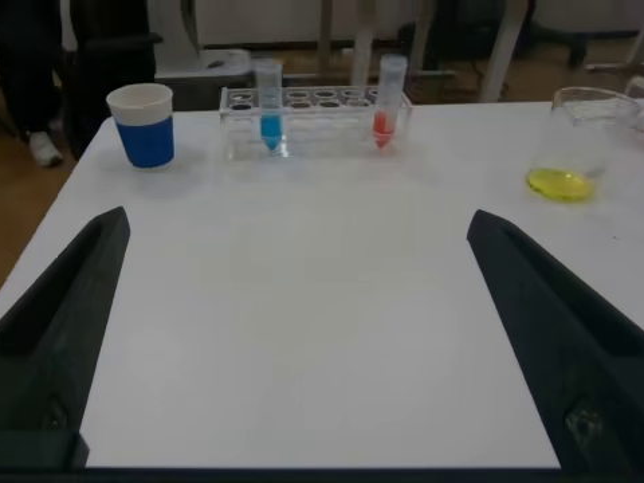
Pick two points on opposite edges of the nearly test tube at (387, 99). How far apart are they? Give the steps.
Actual span ≈ 11.3 cm
Endpoints: (379, 146), (395, 54)
Span in the image = √((395 - 379)² + (146 - 54)²) = 93 px
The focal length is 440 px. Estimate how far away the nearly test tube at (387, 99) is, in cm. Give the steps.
Depth = focal length × actual span / span in the image = 440 × 11.3 / 93 = 53.5 cm
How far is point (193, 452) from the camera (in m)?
0.28
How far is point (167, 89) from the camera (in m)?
0.53
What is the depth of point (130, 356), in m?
0.34
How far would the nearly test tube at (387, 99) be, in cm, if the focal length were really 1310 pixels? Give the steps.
Depth = focal length × actual span / span in the image = 1310 × 11.3 / 93 = 159.2 cm
